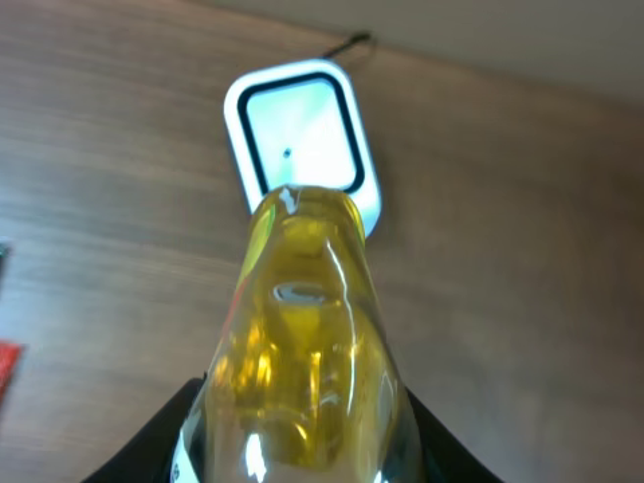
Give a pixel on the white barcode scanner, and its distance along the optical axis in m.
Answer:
[298,134], 0.289 m

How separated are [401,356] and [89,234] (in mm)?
255

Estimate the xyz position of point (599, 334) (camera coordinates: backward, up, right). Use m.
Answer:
(-0.375, -0.078, 0.231)

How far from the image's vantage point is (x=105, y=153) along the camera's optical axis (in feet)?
1.102

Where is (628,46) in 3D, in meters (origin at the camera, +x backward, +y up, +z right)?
(-0.388, 0.169, 0.264)

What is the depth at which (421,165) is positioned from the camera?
15.31 inches

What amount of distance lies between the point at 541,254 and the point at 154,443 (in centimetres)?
38.8

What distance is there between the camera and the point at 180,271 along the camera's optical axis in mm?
322

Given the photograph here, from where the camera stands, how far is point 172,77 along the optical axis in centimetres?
36.5

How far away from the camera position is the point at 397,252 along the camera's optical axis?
0.361 m

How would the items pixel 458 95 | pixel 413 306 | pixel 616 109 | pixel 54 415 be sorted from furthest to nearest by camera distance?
1. pixel 616 109
2. pixel 458 95
3. pixel 413 306
4. pixel 54 415

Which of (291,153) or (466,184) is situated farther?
(466,184)

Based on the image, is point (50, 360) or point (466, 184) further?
point (466, 184)

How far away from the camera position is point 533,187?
0.404 metres

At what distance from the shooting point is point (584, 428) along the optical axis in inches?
13.79

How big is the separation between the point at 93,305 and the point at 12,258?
69mm

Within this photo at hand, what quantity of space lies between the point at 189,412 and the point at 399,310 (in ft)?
0.941

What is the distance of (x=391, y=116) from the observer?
39.7 cm
